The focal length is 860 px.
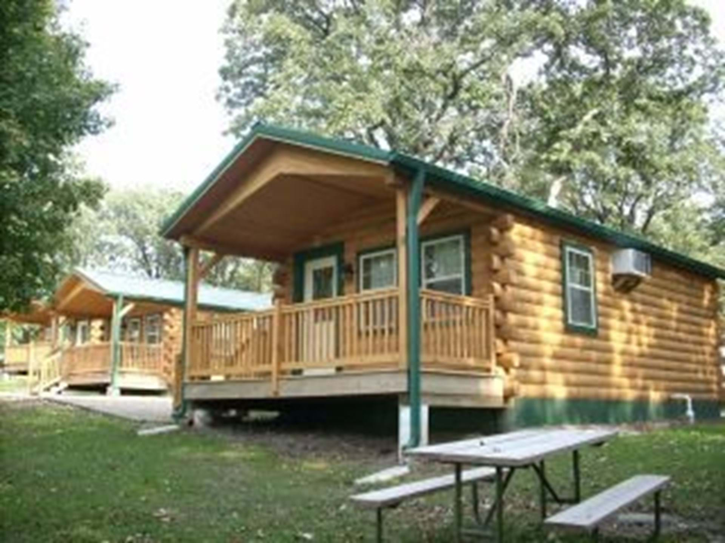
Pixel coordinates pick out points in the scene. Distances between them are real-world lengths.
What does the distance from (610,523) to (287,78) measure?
1014 inches

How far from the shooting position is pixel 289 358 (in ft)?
42.6

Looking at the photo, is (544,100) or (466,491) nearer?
(466,491)

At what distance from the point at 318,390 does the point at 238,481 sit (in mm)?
3074

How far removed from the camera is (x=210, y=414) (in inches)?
609

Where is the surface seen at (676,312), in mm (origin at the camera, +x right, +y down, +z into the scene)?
(6500, 849, 17812)

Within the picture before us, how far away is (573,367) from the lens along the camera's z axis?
14.3 metres

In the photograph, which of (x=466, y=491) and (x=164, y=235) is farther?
(x=164, y=235)

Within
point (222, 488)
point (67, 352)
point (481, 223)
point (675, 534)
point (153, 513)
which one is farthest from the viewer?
point (67, 352)

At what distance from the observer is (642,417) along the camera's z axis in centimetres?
1602

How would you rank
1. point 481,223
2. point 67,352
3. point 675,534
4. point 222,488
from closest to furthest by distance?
1. point 675,534
2. point 222,488
3. point 481,223
4. point 67,352

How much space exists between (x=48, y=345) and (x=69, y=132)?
67.3ft

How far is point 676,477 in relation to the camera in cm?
860

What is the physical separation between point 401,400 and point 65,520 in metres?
5.05

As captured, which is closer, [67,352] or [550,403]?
[550,403]

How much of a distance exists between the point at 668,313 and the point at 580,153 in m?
13.7

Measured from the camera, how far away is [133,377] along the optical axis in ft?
88.7

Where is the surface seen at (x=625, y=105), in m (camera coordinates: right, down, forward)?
(9.65, -6.08, 31.48)

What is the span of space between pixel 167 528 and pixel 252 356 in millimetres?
6856

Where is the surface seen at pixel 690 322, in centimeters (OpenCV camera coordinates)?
(700, 109, 1834)

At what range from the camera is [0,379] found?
3841 centimetres

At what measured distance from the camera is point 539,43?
3200 centimetres

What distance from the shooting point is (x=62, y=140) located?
1499 centimetres
